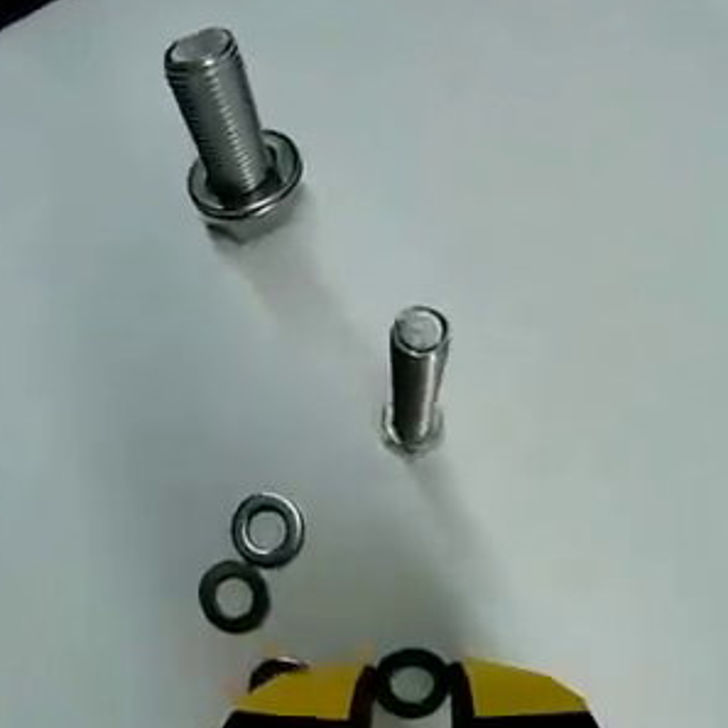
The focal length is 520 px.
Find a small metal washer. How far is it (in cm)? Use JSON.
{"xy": [265, 503], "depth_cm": 13.1}
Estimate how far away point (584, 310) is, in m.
0.144
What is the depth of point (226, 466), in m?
0.135
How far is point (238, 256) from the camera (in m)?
0.150
